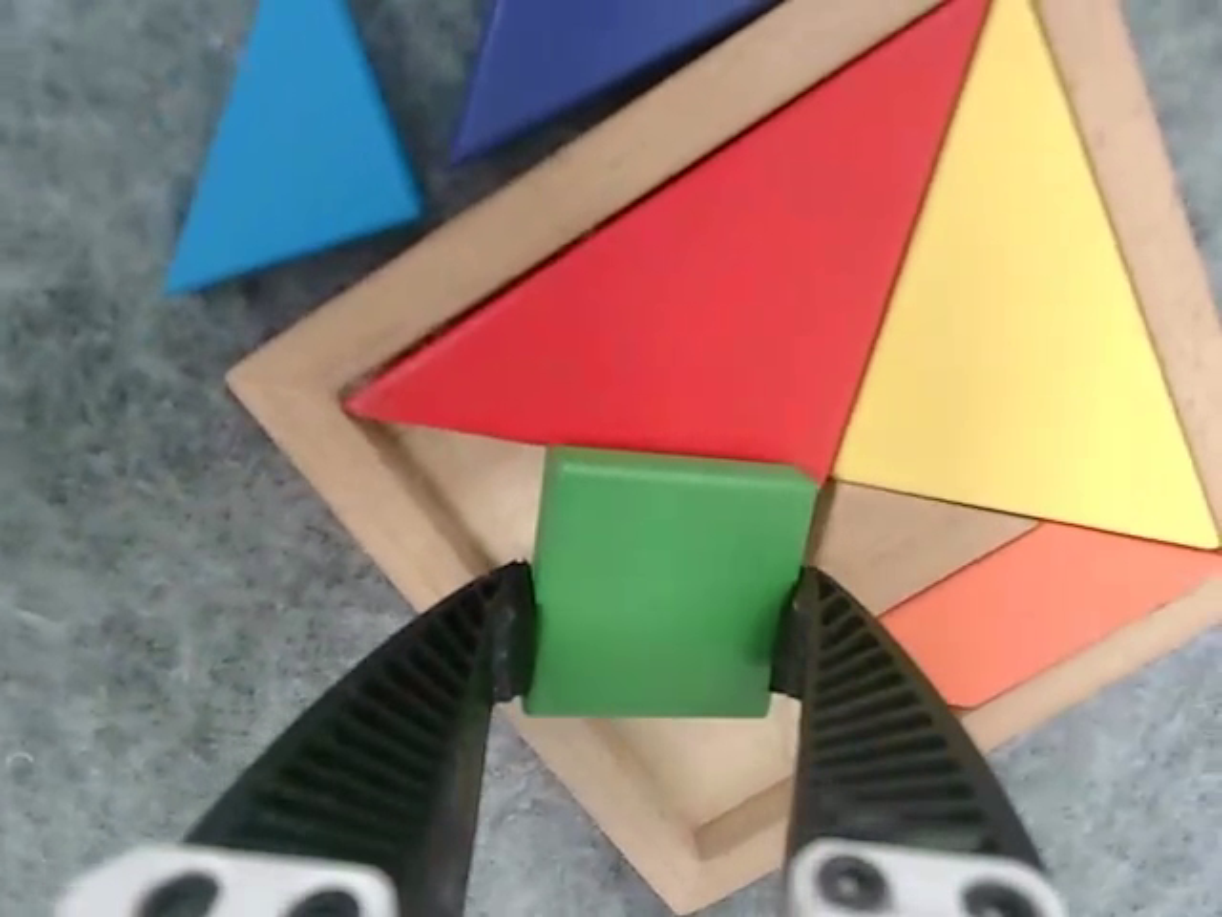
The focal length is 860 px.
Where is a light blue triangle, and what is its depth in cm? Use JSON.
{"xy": [287, 155], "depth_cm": 10.8}
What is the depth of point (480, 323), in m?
0.12
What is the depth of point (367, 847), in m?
0.08
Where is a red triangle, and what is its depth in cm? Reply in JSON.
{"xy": [688, 304], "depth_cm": 12.0}
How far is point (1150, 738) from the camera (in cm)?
16.8
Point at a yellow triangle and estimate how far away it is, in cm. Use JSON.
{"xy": [1011, 323], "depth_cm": 12.9}
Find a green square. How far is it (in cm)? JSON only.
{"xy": [669, 556], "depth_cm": 12.2}
